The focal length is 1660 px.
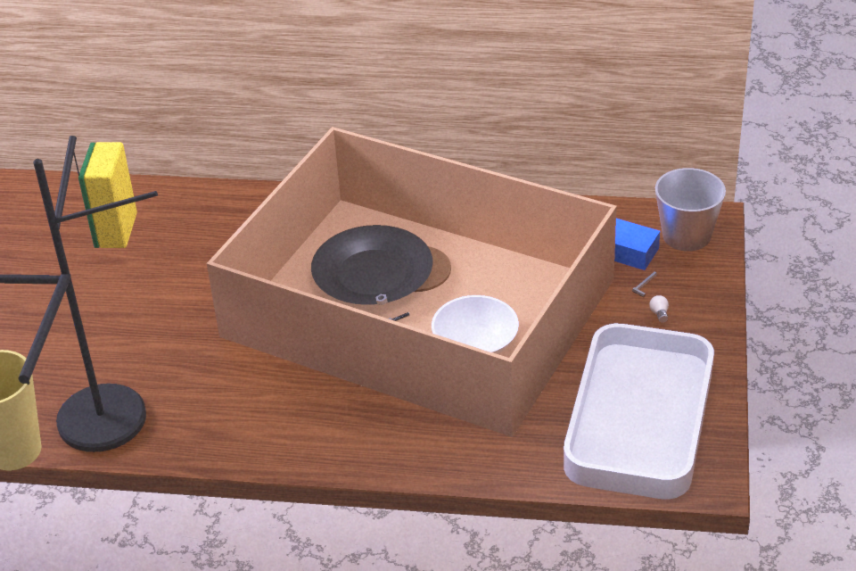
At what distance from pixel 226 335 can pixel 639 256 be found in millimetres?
527

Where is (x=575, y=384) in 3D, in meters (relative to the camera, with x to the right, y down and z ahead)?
(0.174, 0.118, 1.962)

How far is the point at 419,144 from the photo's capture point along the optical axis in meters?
2.638

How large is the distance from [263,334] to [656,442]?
1.604 feet

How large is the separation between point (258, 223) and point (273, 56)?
0.583m

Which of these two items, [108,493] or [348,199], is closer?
[348,199]

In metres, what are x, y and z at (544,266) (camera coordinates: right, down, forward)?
(0.149, -0.024, 2.119)

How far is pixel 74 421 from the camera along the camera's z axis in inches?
76.11

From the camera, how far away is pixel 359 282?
210.0 centimetres

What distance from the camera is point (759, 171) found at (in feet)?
11.901

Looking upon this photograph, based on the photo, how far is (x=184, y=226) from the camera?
2217mm

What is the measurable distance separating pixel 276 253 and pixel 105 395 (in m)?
0.297

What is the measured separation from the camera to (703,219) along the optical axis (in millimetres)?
2089

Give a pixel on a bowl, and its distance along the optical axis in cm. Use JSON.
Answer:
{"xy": [477, 322], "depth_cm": 203.6}

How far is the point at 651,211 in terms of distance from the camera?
219.8cm

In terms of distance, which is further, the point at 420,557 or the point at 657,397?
the point at 420,557

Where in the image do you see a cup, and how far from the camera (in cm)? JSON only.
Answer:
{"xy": [688, 207], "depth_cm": 216.5}

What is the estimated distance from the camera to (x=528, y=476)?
1.857 m
